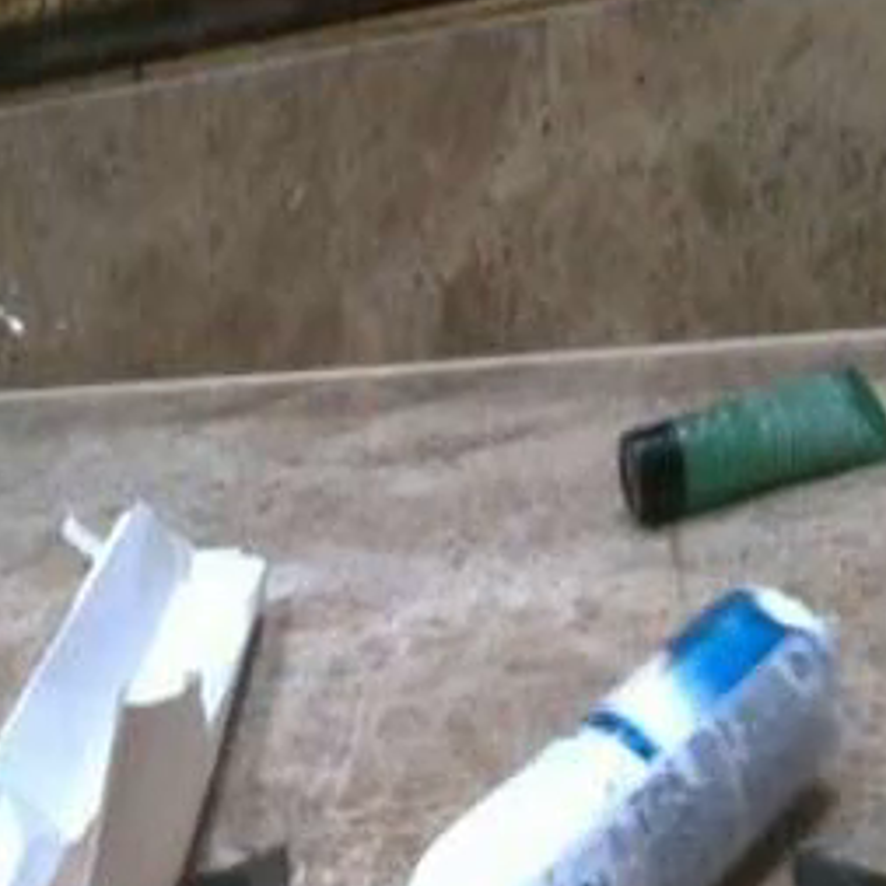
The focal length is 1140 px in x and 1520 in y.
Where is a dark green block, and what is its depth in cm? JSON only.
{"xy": [758, 443], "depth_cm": 40.0}
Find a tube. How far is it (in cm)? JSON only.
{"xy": [600, 810], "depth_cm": 22.5}
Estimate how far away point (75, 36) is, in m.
0.59
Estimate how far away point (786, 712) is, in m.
0.25
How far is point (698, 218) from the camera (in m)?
0.52
